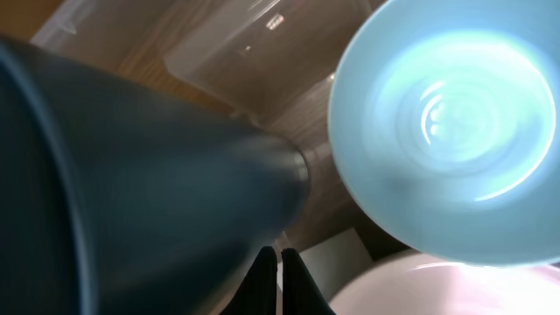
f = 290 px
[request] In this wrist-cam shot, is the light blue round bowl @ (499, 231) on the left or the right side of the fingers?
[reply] right
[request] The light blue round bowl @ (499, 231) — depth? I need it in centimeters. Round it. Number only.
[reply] 12
